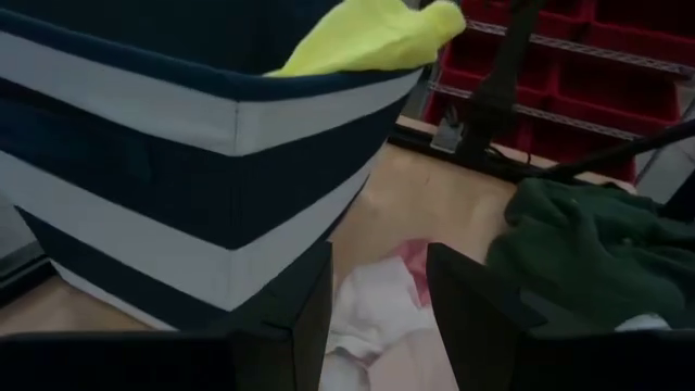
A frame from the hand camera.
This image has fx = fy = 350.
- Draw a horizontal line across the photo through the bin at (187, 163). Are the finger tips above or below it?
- Below
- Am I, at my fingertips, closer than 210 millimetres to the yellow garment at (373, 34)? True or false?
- True
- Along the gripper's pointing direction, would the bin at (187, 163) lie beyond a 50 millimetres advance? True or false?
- True
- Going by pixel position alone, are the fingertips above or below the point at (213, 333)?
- Above
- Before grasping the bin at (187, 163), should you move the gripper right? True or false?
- False
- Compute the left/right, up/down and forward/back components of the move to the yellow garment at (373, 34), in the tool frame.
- 3 millimetres to the right, 76 millimetres up, 126 millimetres forward
